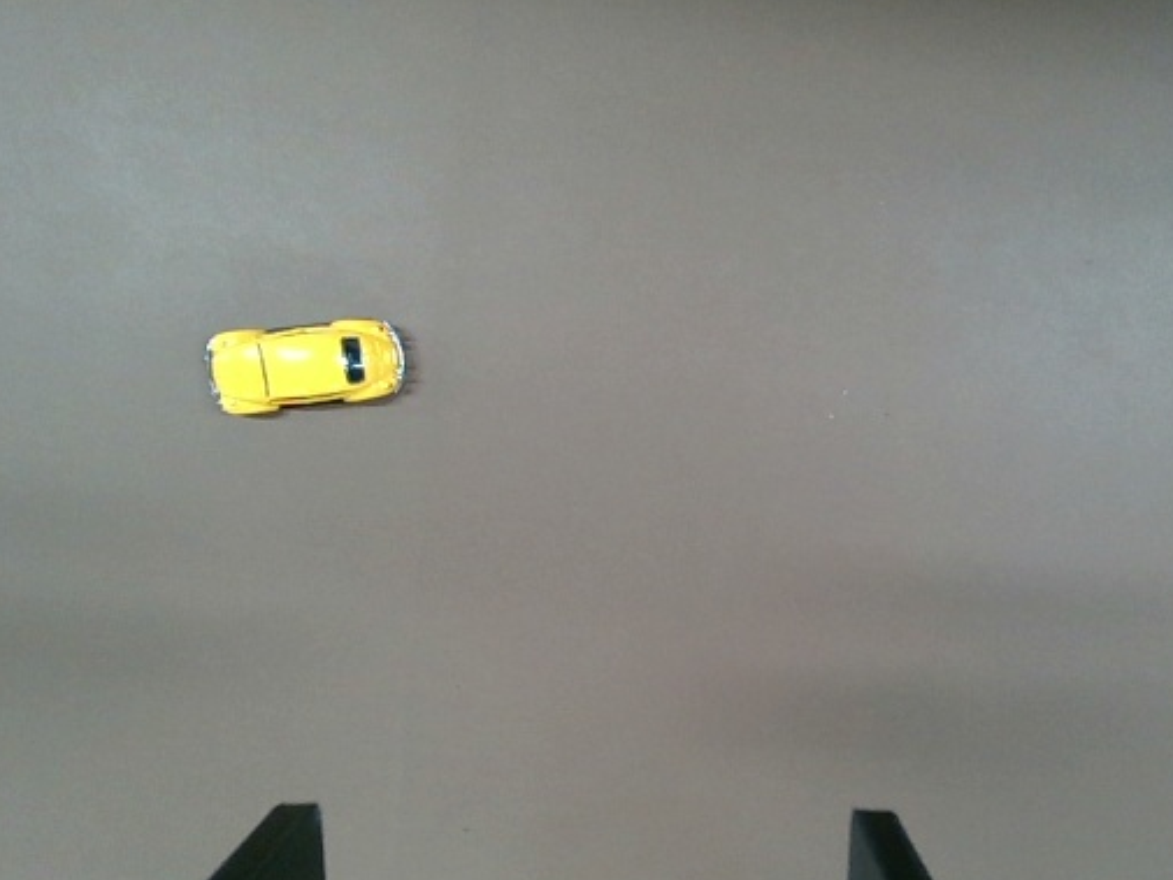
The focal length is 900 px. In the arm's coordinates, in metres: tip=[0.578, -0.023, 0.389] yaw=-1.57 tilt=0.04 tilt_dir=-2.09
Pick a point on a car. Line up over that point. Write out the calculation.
Car: at (340, 361)
Spot straight below the gripper: (609, 517)
Gap right in the image: about -0.145 m
Gap up in the image: about 0.093 m
Image right, in the arm's axes = (cos(yaw), sin(yaw)) = (cos(-1.57), sin(-1.57)) = (0.001, -1.000)
Image up, in the arm's axes = (-sin(yaw), cos(yaw)) = (1.000, 0.001)
Move = gap right * image right + gap up * image up = -0.145 * (0.001, -1.000) + 0.093 * (1.000, 0.001) = (0.093, 0.145) m
Target = tip + move = (0.578, -0.023) + (0.093, 0.145) = (0.671, 0.122) m
Length of the move = sqrt(0.093^2 + 0.145^2) = 0.172 m
Already lined up (within 0.02 m)? 0.172 >= 0.02, so no
